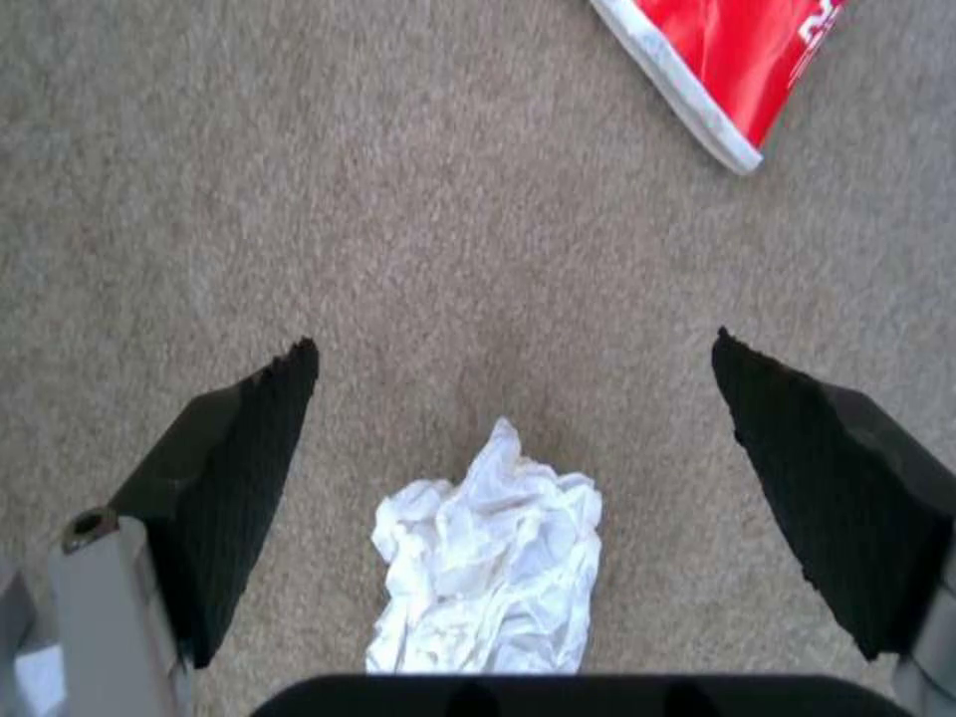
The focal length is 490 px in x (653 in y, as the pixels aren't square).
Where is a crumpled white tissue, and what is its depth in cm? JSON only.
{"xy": [489, 558], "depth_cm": 16.9}
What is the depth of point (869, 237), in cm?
20.3
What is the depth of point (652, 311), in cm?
19.5
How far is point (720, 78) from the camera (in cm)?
18.0
